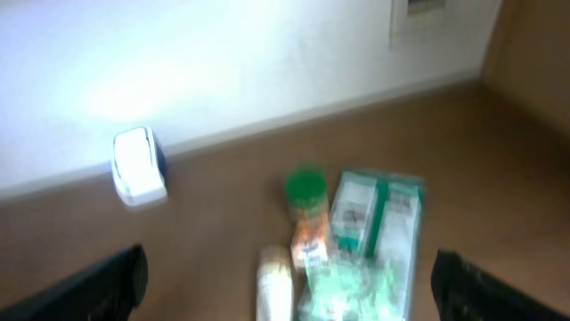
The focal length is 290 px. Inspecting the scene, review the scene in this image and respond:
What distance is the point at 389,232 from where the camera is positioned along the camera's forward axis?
1.427ft

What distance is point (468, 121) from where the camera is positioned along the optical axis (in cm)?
59.5

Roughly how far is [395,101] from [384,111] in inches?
1.96

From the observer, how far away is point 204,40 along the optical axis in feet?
1.773

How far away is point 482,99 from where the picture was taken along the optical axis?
0.637 m

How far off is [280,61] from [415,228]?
400mm

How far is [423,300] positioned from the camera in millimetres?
376

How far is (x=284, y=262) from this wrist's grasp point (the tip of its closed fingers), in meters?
0.326

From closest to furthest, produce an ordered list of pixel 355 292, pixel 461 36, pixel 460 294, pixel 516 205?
pixel 460 294
pixel 355 292
pixel 516 205
pixel 461 36

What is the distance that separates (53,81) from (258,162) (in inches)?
16.58

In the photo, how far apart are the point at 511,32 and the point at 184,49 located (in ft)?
2.205

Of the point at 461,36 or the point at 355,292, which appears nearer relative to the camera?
the point at 355,292

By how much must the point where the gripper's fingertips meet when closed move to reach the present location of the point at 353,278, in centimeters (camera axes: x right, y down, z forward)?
(9.3, 12.2, 28.4)

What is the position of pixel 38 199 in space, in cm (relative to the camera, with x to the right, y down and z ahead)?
(-56.4, 9.2, 66.2)

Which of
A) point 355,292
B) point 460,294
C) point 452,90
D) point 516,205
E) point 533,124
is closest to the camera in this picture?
point 460,294

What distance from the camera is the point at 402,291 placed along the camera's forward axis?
372 millimetres

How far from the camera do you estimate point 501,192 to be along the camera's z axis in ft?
1.535

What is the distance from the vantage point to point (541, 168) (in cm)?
48.5

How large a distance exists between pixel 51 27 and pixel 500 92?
2.948 ft

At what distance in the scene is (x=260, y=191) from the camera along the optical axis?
0.561 m

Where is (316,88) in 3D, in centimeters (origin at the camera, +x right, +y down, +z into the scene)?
(7.7, -15.9, 65.0)

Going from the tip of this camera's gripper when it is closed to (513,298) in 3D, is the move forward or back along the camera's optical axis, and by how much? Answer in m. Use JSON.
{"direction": "back", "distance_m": 0.032}

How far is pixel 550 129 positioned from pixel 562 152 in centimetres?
6.0

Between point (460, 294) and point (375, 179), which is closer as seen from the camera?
point (460, 294)

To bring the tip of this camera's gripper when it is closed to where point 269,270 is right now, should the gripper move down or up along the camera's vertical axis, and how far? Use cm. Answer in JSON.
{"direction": "down", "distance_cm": 11.5}

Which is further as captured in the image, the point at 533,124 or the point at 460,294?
the point at 533,124

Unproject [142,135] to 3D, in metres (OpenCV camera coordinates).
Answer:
(-0.298, -0.050, 0.611)
